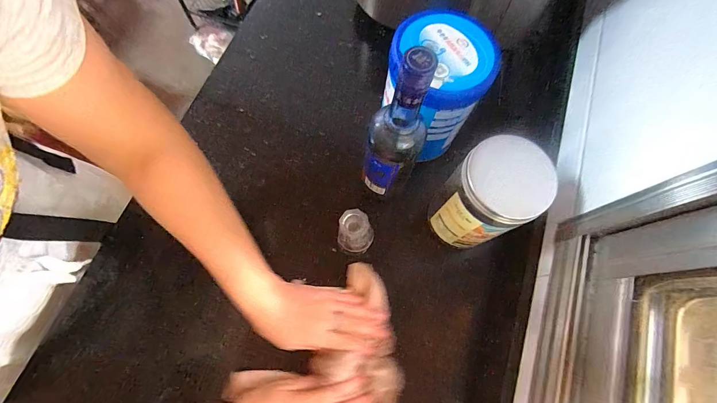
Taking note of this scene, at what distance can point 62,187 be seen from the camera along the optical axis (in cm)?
47.8

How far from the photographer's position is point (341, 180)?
57.8 centimetres

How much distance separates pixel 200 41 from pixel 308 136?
4.128 feet

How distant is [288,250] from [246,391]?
288 mm

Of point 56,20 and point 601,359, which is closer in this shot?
point 56,20

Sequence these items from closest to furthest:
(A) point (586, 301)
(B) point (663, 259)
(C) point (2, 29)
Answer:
(C) point (2, 29)
(B) point (663, 259)
(A) point (586, 301)

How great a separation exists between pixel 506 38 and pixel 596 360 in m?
0.500

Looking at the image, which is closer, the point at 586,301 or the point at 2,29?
the point at 2,29

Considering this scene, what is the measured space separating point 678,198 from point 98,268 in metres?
0.774

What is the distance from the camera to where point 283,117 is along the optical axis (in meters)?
0.549

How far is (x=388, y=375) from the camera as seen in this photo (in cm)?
39.9

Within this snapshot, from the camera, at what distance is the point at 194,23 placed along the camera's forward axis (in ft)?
4.953

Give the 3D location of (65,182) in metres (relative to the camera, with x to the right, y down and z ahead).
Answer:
(-0.447, -0.029, 0.492)

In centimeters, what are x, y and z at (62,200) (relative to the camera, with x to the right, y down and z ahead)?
(-42.3, -0.2, 46.1)

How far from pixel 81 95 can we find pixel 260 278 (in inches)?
9.45

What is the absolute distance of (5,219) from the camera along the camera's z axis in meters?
0.251

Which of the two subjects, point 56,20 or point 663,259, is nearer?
point 56,20

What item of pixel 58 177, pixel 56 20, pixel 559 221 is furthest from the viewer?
pixel 58 177

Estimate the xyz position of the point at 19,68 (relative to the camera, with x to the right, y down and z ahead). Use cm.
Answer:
(-21.5, -8.5, 20.4)

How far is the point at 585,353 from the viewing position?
36.5 cm

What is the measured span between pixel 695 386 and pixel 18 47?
0.673 metres

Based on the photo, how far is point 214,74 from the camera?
56.1 cm

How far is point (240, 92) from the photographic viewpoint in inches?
21.93
